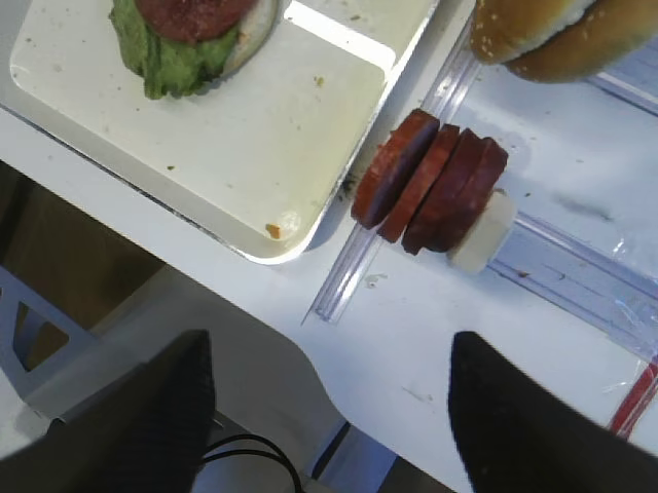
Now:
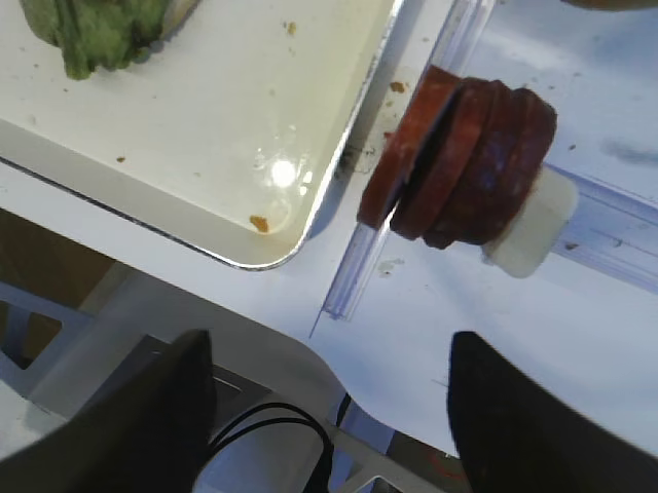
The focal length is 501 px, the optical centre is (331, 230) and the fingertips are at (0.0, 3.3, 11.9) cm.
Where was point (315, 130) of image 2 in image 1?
[326, 161]
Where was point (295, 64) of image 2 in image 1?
[319, 109]
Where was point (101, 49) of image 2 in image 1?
[174, 79]
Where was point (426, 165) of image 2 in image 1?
[406, 178]
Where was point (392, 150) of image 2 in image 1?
[382, 155]
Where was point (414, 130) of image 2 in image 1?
[399, 143]
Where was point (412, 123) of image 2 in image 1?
[399, 139]
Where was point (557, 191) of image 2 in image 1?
[503, 208]
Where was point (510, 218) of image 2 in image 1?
[468, 227]
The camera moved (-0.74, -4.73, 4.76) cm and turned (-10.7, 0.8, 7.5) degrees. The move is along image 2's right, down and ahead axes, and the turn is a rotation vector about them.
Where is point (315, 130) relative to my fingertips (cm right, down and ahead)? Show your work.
In image 1: (326, 161)
Lens distortion: small
With the camera's turn undone = (326, 161) rotated by (10.7, -0.8, -7.5) degrees = (303, 64)
Parallax in y = 64 - 130 = -66 px
Pixels from centre = 64 - 230 = -166 px
Depth = (focal length × move down - pixels from centre × move ahead) / parallax = (501 × (-4.73) - (-166) × 4.76) / (-66) = (-2369.73 - (-790.16)) / (-66) = -1579.57 / (-66) = 23.9 cm
Right of the camera = (x - centre x) × depth / focal length = (315 - 331) × 23.9 / 501 = -0.8 cm
Down from the camera = (y - centre y) × depth / focal length = (130 - 230) × 23.9 / 501 = -4.8 cm
Offset = (right, down, depth) - fingertips = (-0.8, -4.8, 23.9) - (0.0, 3.3, 11.9) = (-0.8, -8.1, 12.0) cm
Between the fingers? no
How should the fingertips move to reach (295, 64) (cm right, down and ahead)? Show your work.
In image 1: (319, 109)
Lens distortion: small
With the camera's turn undone = (319, 109) rotated by (10.7, -0.8, -7.5) degrees = (288, 8)
Parallax in y = 8 - 64 = -56 px
Pixels from centre = 8 - 230 = -222 px
Depth = (focal length × move down - pixels from centre × move ahead) / parallax = (501 × (-4.73) - (-222) × 4.76) / (-56) = (-2369.73 - (-1056.72)) / (-56) = -1313.01 / (-56) = 23.4 cm
Right of the camera = (x - centre x) × depth / focal length = (295 - 331) × 23.4 / 501 = -1.7 cm
Down from the camera = (y - centre y) × depth / focal length = (64 - 230) × 23.4 / 501 = -7.8 cm
Offset = (right, down, depth) - fingertips = (-1.7, -7.8, 23.4) - (0.0, 3.3, 11.9) = (-1.7, -11.1, 11.5) cm
Between the fingers? no
